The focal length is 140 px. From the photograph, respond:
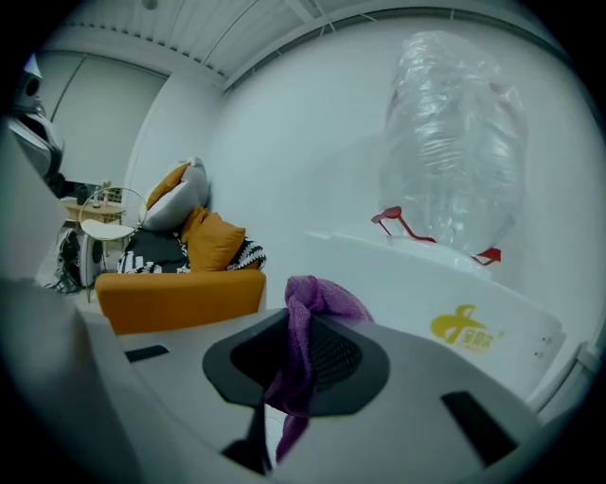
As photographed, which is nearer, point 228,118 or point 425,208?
point 425,208

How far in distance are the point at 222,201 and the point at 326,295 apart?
1.240 m

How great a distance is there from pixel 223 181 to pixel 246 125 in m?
0.557

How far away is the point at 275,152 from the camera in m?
0.752

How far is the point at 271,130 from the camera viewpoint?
80.5 cm

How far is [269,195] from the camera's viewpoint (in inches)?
29.14

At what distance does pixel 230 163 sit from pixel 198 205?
48.5 cm

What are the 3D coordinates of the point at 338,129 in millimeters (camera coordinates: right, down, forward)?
(144, -483, 535)

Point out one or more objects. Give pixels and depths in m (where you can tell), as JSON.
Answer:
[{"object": "purple cloth", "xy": [305, 344], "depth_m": 0.094}, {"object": "clear upturned bottle", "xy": [454, 143]}, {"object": "water dispenser", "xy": [445, 294]}]

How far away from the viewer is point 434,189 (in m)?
0.119

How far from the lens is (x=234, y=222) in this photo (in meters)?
0.920

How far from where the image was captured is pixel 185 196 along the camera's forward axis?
0.942m

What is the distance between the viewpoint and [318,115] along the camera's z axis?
605 millimetres

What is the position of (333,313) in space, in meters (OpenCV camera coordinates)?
(0.021, 0.056, 0.100)

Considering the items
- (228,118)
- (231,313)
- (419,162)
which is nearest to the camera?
(419,162)

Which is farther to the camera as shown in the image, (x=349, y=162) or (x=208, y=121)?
(x=208, y=121)

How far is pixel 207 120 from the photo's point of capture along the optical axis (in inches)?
61.95

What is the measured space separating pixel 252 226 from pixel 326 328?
0.794 meters
